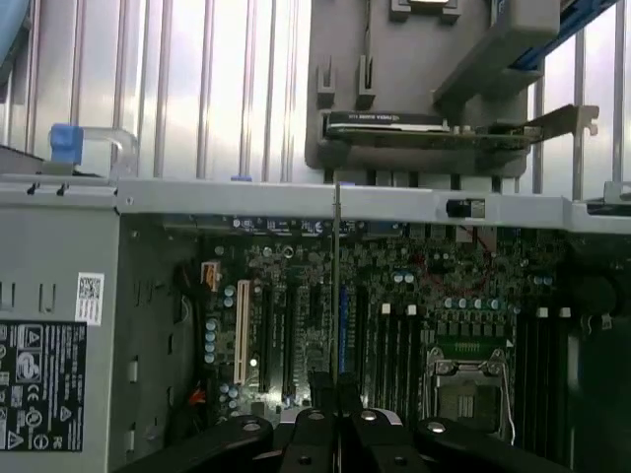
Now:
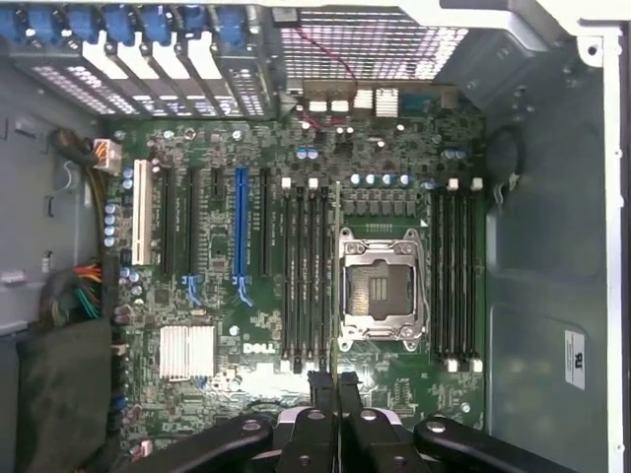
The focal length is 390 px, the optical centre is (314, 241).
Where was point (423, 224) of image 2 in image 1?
[509, 344]
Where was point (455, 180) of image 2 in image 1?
[546, 309]
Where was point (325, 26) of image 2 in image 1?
hidden
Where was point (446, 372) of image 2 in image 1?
out of view
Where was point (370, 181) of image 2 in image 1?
[462, 306]
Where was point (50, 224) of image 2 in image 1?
[170, 360]
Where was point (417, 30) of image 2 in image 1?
hidden
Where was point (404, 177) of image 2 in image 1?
[494, 302]
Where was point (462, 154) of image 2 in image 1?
[549, 280]
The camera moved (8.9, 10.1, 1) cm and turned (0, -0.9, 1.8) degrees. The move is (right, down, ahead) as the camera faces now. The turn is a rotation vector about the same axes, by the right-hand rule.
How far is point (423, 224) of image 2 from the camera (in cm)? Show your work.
Same point in image 1: (509, 344)
Lens distortion: small
Without the rotation = (509, 344) rotated by (0, 0.9, -1.8) degrees = (520, 339)
Disparity in y = 339 - 224 = 115 px
Pixels from centre = 339 - 241 = 98 px
Depth = (focal length * move down - pixels from centre * move ahead) / disparity = (390 * 10.1 - 98 * 1) / 115 = (3939 - 98) / 115 = 3841 / 115 = 33.4 cm
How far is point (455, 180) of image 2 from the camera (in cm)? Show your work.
Same point in image 1: (546, 309)
Lens distortion: small
Without the rotation = (546, 309) rotated by (0, 0.9, -1.8) degrees = (556, 302)
Disparity in y = 302 - 180 = 122 px
Pixels from centre = 302 - 241 = 61 px
Depth = (focal length * move down - pixels from centre * move ahead) / disparity = (390 * 10.1 - 61 * 1) / 122 = (3939 - 61) / 122 = 3878 / 122 = 31.8 cm
